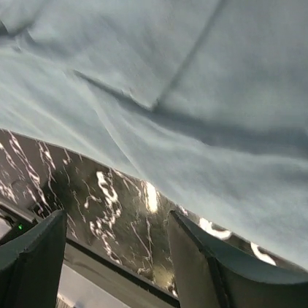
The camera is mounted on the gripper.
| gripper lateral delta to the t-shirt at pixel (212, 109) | Right by 5.4 centimetres. |
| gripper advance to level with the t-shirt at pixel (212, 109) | 5.2 centimetres. |
